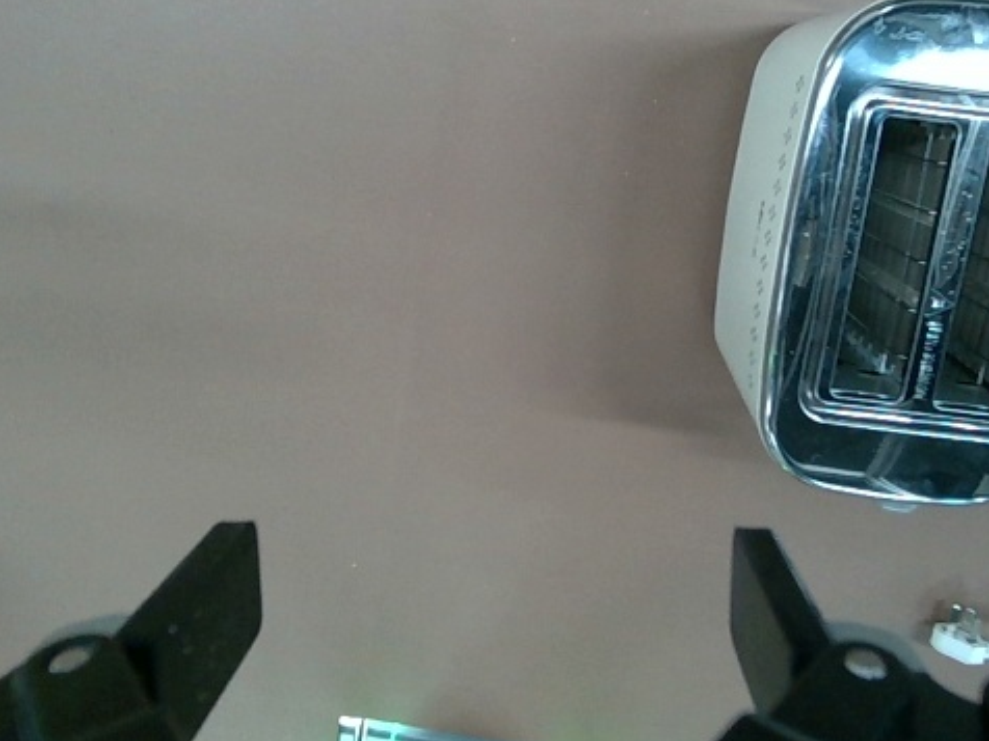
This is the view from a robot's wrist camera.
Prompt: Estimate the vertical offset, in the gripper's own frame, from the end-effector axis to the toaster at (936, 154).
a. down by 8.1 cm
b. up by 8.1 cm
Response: b.

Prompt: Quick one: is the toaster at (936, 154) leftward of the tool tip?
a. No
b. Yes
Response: a.

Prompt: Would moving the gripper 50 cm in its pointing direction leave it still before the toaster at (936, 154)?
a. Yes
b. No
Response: b.

